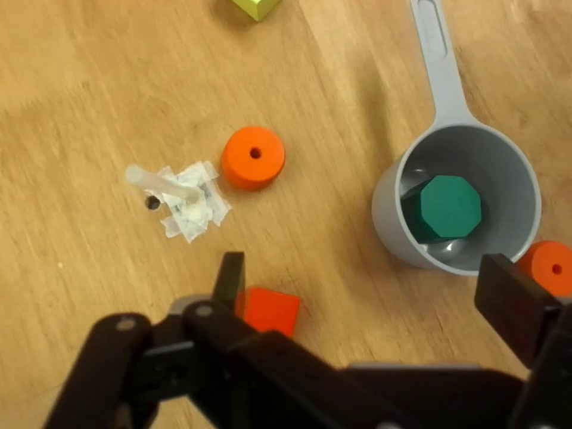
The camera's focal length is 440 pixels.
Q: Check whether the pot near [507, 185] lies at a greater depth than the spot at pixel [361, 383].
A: yes
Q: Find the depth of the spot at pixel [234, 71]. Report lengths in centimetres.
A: Roughly 29.2 centimetres from the viewpoint.
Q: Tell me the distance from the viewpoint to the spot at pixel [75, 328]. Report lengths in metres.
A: I'd say 0.253 metres.
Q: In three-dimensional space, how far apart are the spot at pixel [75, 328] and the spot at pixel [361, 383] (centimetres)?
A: About 22.0 centimetres.
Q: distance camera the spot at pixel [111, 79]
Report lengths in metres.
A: Around 0.278 metres.
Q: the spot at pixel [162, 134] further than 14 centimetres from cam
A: yes
